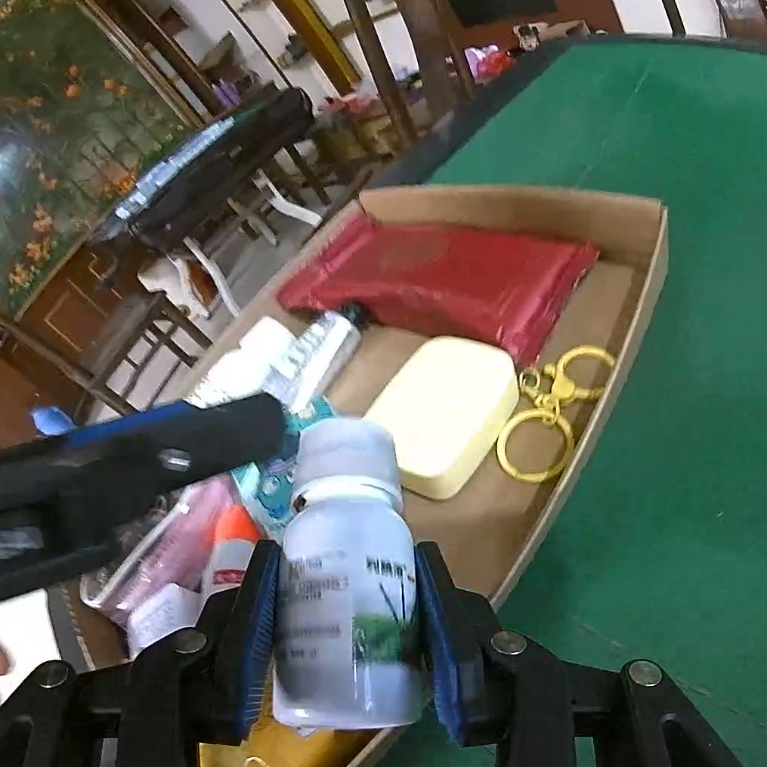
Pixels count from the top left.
> gripper aperture needed for the white bottle near (347, 669), in cm? Roughly is fine.
3 centimeters
